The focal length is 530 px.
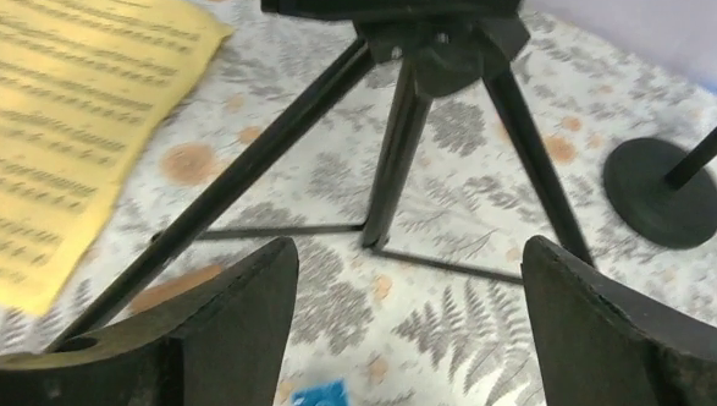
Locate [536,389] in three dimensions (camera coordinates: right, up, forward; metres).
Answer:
(0.126, -0.131, 0.365)

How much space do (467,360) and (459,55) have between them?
24.8 cm

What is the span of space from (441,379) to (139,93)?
328 millimetres

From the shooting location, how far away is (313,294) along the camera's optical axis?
0.384 m

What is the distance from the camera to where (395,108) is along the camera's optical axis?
0.248 metres

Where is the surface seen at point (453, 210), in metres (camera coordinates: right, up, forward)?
(0.079, -0.006, 0.430)

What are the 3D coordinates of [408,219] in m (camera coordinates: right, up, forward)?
(0.041, -0.013, 0.421)

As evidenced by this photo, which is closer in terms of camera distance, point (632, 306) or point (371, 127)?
point (632, 306)

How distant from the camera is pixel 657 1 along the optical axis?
1.657ft

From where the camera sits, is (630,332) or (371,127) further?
(371,127)

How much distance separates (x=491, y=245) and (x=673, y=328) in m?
0.345

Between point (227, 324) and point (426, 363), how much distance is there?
291mm

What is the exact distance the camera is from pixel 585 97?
1.674 feet

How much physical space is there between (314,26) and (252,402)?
0.458 metres

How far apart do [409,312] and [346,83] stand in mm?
218

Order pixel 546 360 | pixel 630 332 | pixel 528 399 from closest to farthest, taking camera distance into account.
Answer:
1. pixel 630 332
2. pixel 546 360
3. pixel 528 399

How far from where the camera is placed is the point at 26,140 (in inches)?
16.53

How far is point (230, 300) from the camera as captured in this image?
10.1 cm

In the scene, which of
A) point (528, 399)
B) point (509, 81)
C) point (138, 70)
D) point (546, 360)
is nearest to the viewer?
point (546, 360)

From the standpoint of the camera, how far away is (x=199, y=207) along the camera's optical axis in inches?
9.57

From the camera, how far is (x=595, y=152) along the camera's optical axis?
47.6 cm

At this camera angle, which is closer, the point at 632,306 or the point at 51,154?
the point at 632,306

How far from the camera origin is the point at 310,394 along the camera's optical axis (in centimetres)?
31.7
